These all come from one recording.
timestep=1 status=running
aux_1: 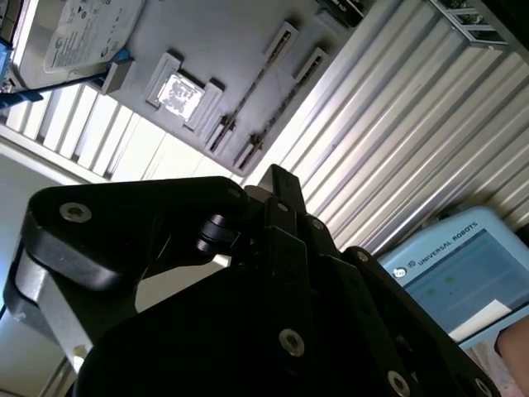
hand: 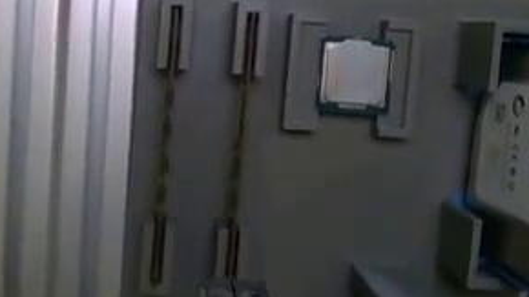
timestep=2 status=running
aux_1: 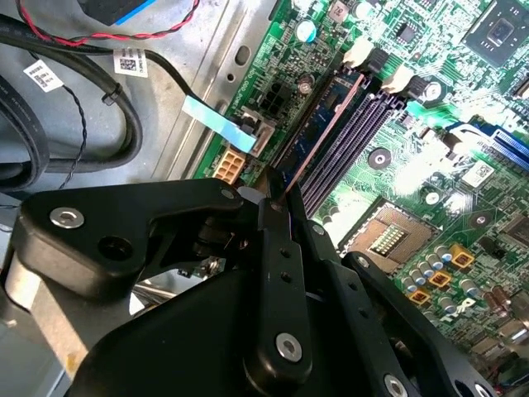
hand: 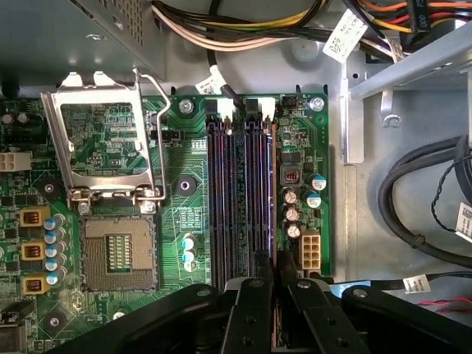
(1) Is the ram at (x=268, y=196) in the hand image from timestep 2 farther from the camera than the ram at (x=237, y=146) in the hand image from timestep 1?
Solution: no
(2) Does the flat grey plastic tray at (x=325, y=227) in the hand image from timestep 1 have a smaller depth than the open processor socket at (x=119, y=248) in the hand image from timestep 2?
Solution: no
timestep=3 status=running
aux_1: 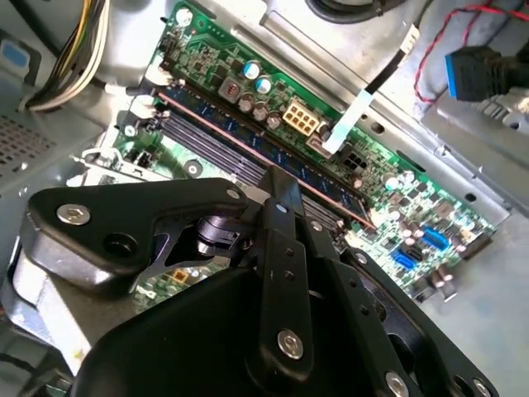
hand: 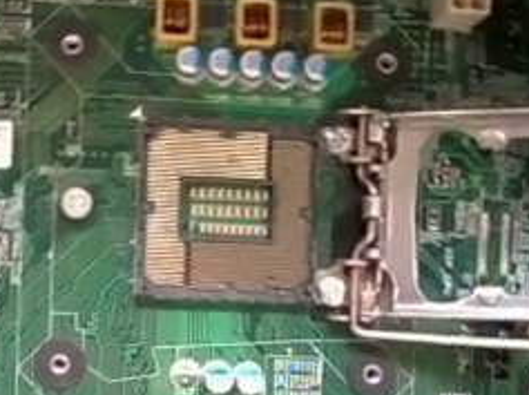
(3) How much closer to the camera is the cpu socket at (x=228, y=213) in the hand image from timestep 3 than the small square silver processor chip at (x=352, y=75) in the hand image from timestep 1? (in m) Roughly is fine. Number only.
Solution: 0.14
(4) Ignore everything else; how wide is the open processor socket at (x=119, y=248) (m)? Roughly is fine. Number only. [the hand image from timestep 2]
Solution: 0.04
